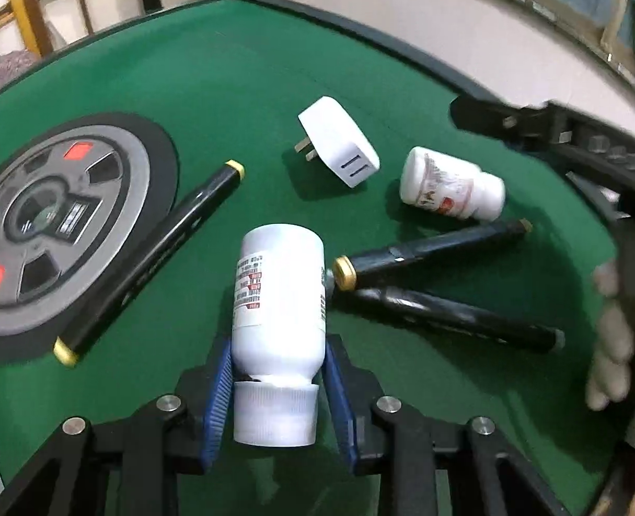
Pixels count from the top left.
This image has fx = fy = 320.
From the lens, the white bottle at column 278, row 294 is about 10.7 cm away.
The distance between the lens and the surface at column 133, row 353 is 13.4 cm.
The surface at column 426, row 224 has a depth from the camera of 19.5 cm.
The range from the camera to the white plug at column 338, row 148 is 16.8 cm.
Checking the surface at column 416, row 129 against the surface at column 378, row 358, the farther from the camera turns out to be the surface at column 416, row 129.
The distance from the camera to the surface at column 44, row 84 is 27.7 cm.
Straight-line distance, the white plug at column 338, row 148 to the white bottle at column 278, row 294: 9.7 cm.
